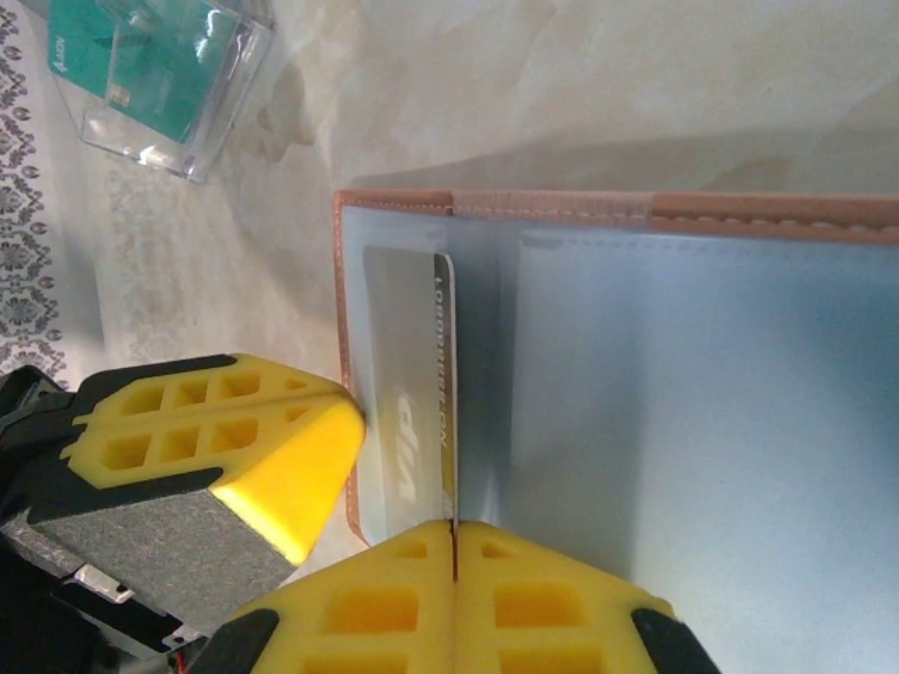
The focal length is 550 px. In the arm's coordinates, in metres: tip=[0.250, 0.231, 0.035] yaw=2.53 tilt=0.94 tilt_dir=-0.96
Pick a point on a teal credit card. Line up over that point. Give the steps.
Teal credit card: pixel (148, 55)
Going straight down, the gripper lands at: (535, 516)
Error right in the image ≈ -0.172 m
Error up in the image ≈ 0.121 m
Image right, in the arm's axes = (cos(yaw), sin(yaw)) = (cos(2.53), sin(2.53)) = (-0.819, 0.574)
Image up, in the arm's axes = (-sin(yaw), cos(yaw)) = (-0.574, -0.819)
Move = error right × image right + error up × image up = -0.172 × (-0.819, 0.574) + 0.121 × (-0.574, -0.819) = (0.071, -0.198) m
Target = tip + move = (0.250, 0.231) + (0.071, -0.198) = (0.321, 0.033) m
Length of the move = √(0.071² + (-0.198)²) = 0.210 m
Lined up to begin with (within 0.02 m)? 0.210 ≥ 0.02, so no
